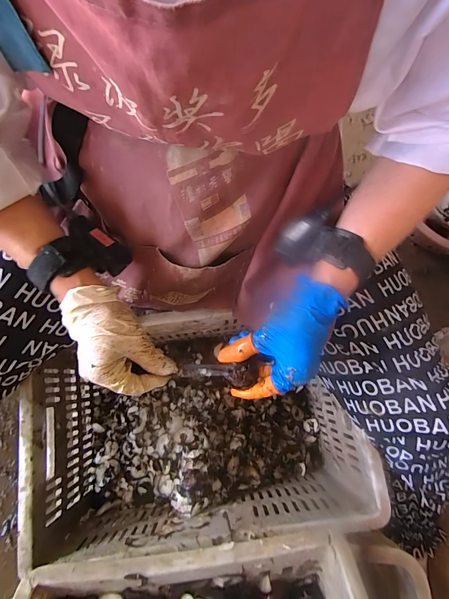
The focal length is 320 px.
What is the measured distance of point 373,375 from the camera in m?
0.371

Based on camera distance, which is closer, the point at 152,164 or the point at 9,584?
the point at 152,164

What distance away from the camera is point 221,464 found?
0.514 metres

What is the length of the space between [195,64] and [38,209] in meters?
0.213

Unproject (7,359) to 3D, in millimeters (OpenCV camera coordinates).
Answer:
(-258, 71, 376)

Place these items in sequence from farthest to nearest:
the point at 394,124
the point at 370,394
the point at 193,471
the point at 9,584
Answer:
the point at 9,584 → the point at 193,471 → the point at 370,394 → the point at 394,124

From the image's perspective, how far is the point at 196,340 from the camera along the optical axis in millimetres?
623

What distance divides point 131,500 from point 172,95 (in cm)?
61.0

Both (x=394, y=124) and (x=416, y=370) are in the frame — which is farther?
(x=416, y=370)

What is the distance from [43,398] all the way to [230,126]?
448 mm

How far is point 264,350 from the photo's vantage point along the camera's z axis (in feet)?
1.025

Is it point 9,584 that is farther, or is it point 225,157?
point 9,584

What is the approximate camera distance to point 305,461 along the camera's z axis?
0.592m

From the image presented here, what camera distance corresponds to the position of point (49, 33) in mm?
172

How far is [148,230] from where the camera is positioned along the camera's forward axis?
0.341 meters

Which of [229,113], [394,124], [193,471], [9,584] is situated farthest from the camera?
[9,584]

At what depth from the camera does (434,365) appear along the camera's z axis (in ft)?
1.216

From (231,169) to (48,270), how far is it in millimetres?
188

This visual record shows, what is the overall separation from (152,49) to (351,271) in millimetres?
235

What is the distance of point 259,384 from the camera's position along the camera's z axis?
0.331 metres

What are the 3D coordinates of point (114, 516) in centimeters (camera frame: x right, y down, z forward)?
(-18.0, 35.4, 51.9)

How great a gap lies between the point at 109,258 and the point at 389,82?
288 millimetres

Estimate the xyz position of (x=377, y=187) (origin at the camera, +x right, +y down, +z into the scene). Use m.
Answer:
(0.141, -0.103, 0.293)
